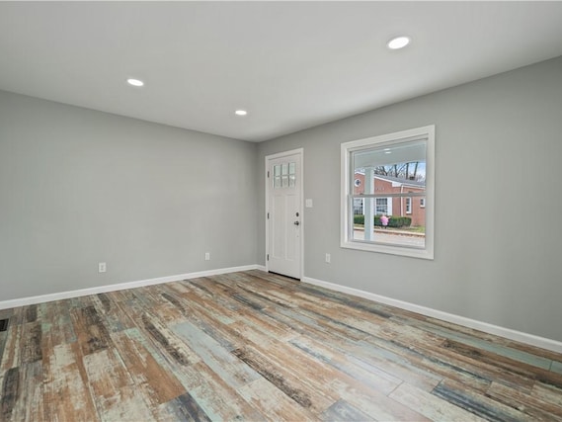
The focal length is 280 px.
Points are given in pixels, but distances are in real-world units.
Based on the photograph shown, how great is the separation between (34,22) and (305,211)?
3.64 m

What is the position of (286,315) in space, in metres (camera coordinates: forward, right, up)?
(3.09, 0.06, -1.16)

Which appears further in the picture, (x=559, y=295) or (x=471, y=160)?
(x=471, y=160)

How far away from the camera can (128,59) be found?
7.92 ft

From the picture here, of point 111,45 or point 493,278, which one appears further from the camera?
point 493,278

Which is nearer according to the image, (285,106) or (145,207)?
(285,106)

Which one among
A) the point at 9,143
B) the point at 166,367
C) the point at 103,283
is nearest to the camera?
the point at 166,367

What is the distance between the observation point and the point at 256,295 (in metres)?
3.81

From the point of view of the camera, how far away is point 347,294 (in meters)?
3.88

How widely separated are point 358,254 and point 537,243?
5.97 feet

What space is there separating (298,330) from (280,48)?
2517mm

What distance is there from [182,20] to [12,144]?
2.78 meters

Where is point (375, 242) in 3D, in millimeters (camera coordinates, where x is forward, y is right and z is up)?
(3726, 1252, -419)

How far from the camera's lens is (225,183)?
5062 mm

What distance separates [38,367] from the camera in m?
2.03

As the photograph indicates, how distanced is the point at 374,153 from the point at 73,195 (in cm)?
397

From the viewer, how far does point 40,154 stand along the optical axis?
3.33 meters

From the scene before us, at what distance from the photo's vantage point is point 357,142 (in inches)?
149

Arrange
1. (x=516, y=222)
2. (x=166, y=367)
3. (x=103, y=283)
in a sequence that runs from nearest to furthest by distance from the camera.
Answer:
(x=166, y=367), (x=516, y=222), (x=103, y=283)

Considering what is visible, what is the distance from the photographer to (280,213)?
502 cm

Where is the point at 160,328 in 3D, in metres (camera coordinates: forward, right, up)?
(2.70, -1.18, -1.15)

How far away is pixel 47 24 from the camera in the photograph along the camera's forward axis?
195 centimetres

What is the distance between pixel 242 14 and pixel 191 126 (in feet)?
9.28
